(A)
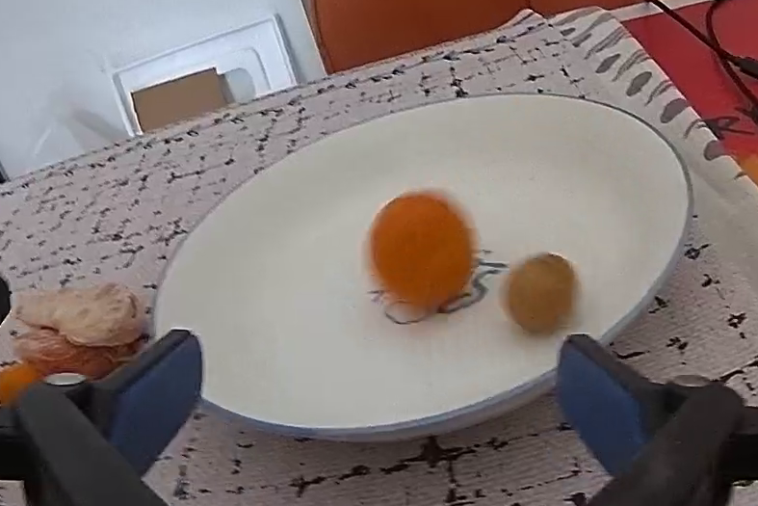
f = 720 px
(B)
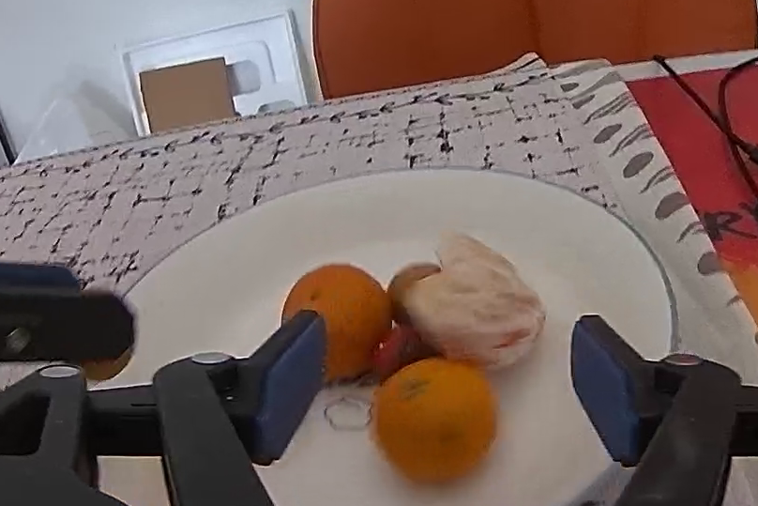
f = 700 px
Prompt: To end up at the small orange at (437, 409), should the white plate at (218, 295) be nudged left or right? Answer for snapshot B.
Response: right

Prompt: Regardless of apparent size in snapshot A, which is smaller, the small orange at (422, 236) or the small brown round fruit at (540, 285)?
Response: the small brown round fruit

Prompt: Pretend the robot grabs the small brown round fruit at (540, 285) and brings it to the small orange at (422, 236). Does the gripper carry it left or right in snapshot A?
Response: left

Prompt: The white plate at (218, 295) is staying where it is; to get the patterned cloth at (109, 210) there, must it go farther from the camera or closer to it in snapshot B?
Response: closer

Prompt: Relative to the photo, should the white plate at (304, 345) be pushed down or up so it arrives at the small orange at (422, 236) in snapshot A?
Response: up

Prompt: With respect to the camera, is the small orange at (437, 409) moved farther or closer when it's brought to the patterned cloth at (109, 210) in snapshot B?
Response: farther

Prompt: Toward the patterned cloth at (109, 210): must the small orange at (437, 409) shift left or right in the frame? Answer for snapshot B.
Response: left

